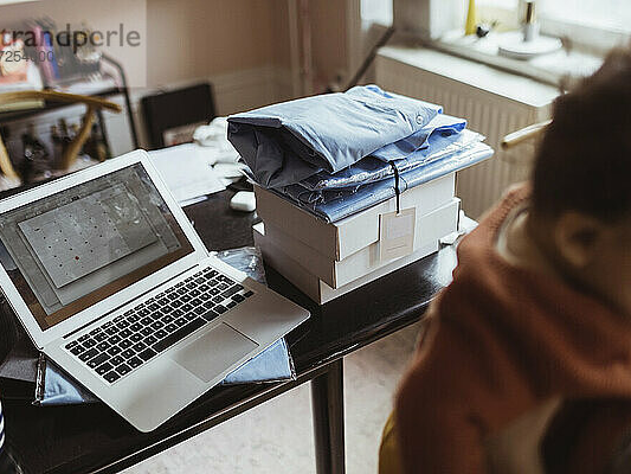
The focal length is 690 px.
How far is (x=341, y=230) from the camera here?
103cm

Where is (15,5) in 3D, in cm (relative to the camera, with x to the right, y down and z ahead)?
(-120, -93, 276)

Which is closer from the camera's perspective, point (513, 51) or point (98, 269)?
point (98, 269)

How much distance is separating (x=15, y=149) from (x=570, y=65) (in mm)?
2628

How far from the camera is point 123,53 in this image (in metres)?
3.06

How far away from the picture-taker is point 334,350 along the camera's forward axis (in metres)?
1.03

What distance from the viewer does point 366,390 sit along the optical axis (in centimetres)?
205

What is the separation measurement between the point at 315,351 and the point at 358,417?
3.27 ft

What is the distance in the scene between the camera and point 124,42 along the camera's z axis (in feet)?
10.0

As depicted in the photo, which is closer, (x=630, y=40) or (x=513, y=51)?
(x=630, y=40)

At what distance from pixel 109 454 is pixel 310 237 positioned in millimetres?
430

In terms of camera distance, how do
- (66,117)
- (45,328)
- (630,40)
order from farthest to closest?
(66,117) > (45,328) > (630,40)

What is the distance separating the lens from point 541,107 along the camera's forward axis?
197 cm

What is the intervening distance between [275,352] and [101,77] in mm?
2165

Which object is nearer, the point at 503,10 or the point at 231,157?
the point at 231,157

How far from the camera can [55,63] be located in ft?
9.07

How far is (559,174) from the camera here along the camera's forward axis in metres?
0.50

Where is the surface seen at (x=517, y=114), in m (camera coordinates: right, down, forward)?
(0.60, -0.37, 2.04)

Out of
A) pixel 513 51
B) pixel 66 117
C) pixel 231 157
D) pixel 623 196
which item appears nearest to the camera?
pixel 623 196

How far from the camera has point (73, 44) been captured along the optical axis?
284 centimetres

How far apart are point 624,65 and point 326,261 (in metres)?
0.65

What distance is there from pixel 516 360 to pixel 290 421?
149cm

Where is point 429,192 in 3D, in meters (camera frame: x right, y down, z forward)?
(0.19, -0.07, 1.14)
